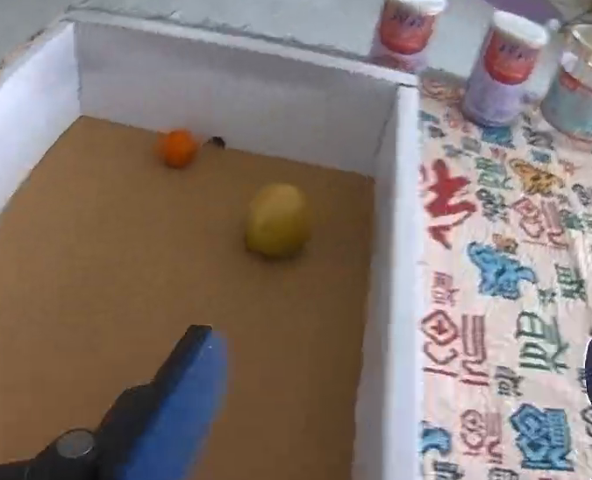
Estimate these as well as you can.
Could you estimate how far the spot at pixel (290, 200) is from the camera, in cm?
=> 38.0 cm.
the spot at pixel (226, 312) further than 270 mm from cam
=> Yep.
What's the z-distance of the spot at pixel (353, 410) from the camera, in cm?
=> 32.7 cm.
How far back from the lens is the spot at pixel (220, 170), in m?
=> 0.456 m.
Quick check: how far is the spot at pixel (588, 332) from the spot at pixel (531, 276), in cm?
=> 6.9 cm.
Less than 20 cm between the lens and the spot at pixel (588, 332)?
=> Nope.
